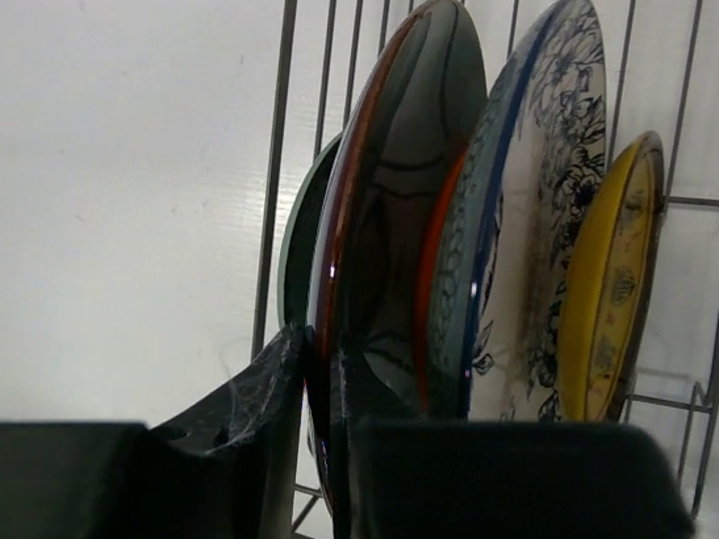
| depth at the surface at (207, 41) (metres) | 0.377 |
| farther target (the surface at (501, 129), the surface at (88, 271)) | surface at (88, 271) |
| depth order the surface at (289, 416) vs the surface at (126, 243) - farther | surface at (126, 243) |
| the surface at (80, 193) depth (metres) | 0.411 |
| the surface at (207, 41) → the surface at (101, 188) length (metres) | 0.142 |
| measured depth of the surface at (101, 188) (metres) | 0.406 |
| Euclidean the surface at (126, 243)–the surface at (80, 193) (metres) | 0.061 |
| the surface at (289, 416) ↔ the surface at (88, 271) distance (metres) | 0.365 |
